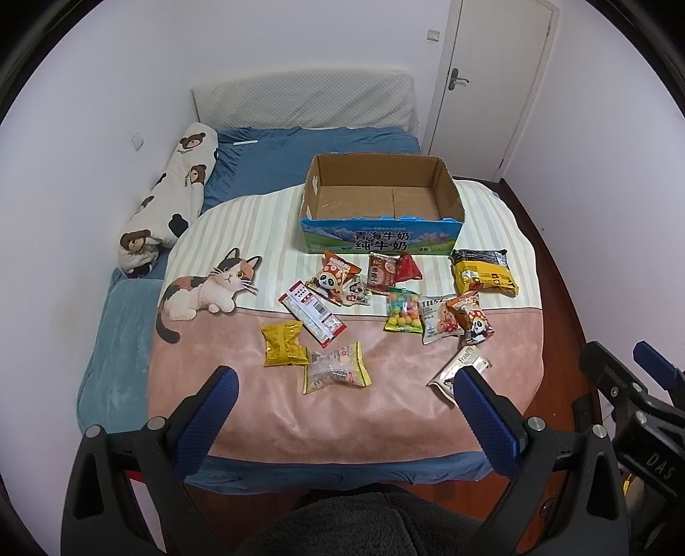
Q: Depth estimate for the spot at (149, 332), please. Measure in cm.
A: Roughly 72.6 centimeters from the viewpoint.
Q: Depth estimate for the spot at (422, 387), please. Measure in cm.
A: Roughly 44.5 centimeters from the viewpoint.
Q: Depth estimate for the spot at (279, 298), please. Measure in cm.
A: Roughly 52.7 centimeters from the viewpoint.
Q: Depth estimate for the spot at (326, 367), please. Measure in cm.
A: Roughly 43.6 centimeters from the viewpoint.
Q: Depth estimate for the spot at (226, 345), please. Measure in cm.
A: Roughly 47.4 centimeters from the viewpoint.
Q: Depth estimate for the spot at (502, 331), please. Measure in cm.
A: Roughly 47.8 centimeters from the viewpoint.
